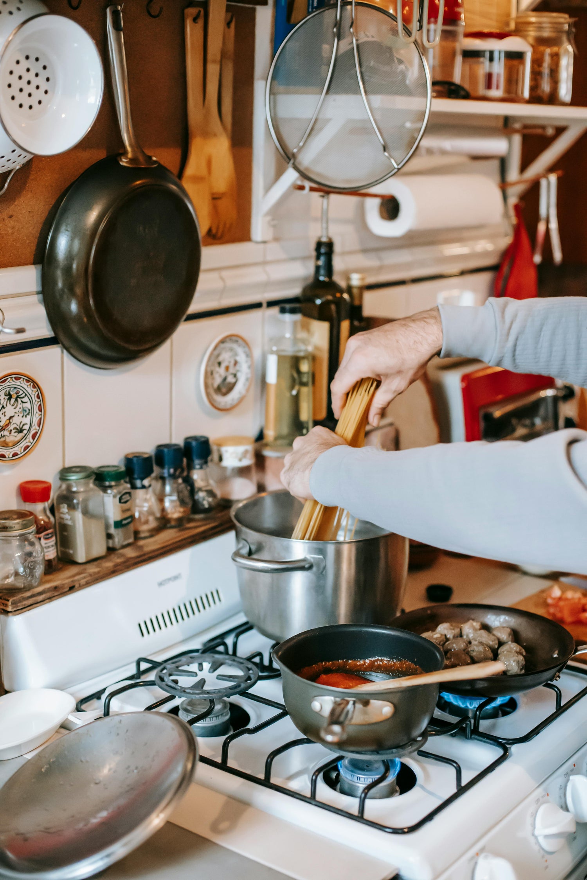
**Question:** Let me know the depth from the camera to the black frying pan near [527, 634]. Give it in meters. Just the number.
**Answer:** 1.71

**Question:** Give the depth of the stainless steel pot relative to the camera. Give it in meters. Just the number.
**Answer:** 1.67

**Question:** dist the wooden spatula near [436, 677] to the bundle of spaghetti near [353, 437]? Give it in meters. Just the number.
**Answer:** 0.38

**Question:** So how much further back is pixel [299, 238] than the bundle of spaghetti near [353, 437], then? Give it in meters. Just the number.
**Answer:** 0.33

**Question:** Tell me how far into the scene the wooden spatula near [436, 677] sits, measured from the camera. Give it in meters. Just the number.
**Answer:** 1.46

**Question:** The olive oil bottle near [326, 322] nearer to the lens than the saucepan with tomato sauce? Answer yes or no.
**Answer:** No.

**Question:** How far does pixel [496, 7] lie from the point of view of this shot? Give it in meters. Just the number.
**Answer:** 2.19

